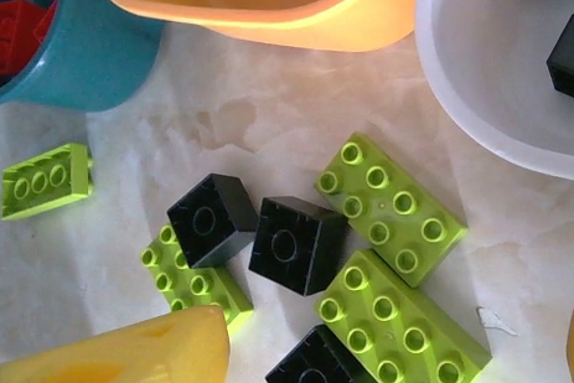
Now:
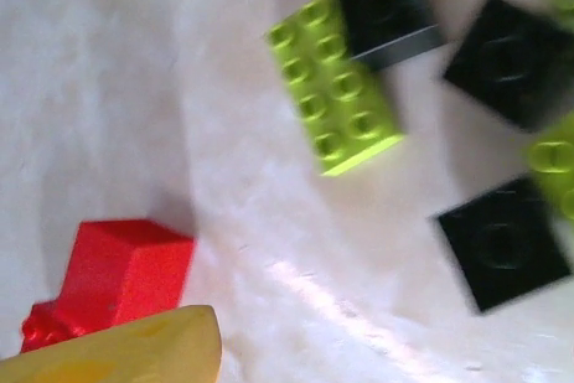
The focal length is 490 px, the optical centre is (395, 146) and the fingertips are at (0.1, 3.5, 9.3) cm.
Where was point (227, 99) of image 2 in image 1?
[127, 312]
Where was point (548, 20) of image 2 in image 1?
[303, 211]
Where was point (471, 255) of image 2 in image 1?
out of view
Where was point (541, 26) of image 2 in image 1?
[301, 215]
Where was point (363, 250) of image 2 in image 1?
out of view
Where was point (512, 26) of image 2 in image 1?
[285, 218]
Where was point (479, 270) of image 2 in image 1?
out of view
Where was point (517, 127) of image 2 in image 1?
[302, 294]
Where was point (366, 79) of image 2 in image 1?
[210, 277]
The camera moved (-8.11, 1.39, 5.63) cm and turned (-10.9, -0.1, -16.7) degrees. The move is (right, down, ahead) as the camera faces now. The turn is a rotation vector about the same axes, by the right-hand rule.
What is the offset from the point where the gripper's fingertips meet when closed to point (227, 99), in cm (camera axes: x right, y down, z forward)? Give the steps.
In image 1: (127, 312)
Lens distortion: small
Without the rotation = (127, 312) rotated by (10.9, 0.1, 16.7) degrees = (114, 135)
Shift in x = 114 - 227 = -113 px
Pixels from centre = 114 - 395 = -281 px
Depth = (focal length × move right - pixels from centre × move ahead) / shift = (490 × (-8.11) - (-281) × 5.63) / (-113) = (-3973.9 - (-1582.03)) / (-113) = -2391.87 / (-113) = 21.2 cm
Right of the camera = (x - centre x) × depth / focal length = (227 - 395) × 21.2 / 490 = -7.3 cm
Down from the camera = (y - centre y) × depth / focal length = (99 - 146) × 21.2 / 490 = -2.0 cm
From the fingertips = (right, down, depth) - fingertips = (-7.3, -2.0, 21.2) - (0.1, 3.5, 9.3) = (-7.4, -5.5, 11.9) cm
Is that point where the fingertips would close? no
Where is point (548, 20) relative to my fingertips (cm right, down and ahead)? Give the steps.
In image 1: (303, 211)
Lens distortion: small
Without the rotation = (303, 211) rotated by (10.9, 0.1, 16.7) degrees = (303, 90)
Shift in x = 303 - 548 = -245 px
Pixels from centre = 303 - 395 = -92 px
Depth = (focal length × move right - pixels from centre × move ahead) / shift = (490 × (-8.11) - (-92) × 5.63) / (-245) = (-3973.9 - (-517.96)) / (-245) = -3455.94 / (-245) = 14.1 cm
Right of the camera = (x - centre x) × depth / focal length = (548 - 395) × 14.1 / 490 = 4.4 cm
Down from the camera = (y - centre y) × depth / focal length = (20 - 146) × 14.1 / 490 = -3.6 cm
From the fingertips = (right, down, depth) - fingertips = (4.4, -3.6, 14.1) - (0.1, 3.5, 9.3) = (4.3, -7.1, 4.8) cm
Is that point where the fingertips would close? no
